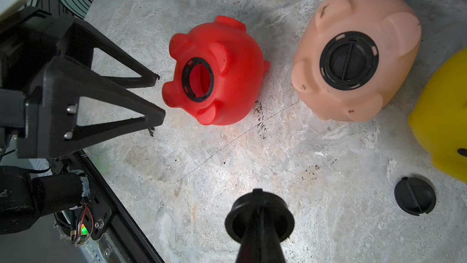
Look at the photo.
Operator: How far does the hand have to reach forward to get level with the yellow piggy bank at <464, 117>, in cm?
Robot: 5.4 cm
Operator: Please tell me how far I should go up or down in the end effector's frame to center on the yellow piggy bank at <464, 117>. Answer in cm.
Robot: 3.2 cm up
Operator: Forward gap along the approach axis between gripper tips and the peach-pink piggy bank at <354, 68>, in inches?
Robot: 3.4 in
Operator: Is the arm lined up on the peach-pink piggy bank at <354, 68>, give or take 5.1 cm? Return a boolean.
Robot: false
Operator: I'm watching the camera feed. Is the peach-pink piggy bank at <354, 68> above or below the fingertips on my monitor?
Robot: above
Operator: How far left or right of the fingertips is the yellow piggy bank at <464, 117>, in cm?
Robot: 14.9 cm to the right
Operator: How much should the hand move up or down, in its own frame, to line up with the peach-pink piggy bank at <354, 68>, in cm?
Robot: 5.8 cm up
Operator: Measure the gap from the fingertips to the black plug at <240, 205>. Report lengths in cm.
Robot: 1.6 cm
